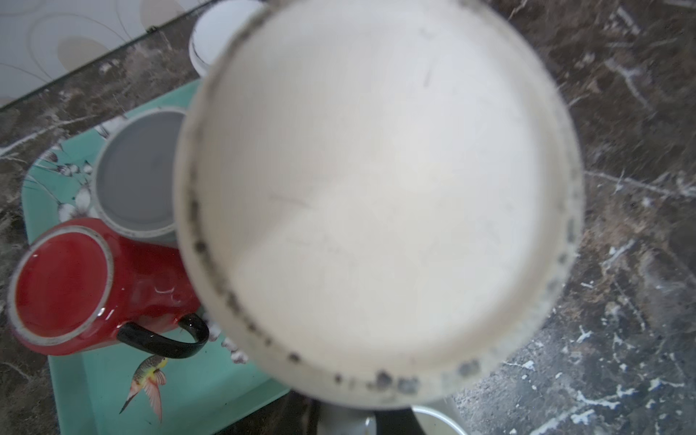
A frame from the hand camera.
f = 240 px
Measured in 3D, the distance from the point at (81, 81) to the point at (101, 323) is 316 mm.
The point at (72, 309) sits 152 mm from the camera.
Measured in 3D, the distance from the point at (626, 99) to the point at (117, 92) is 583 mm.
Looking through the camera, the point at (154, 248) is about 183 mm away.
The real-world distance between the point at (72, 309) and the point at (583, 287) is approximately 401 mm.
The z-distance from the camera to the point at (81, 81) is 300 mm.
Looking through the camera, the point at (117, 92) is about 295 mm away.
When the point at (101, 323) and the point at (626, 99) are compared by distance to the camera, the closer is the point at (101, 323).
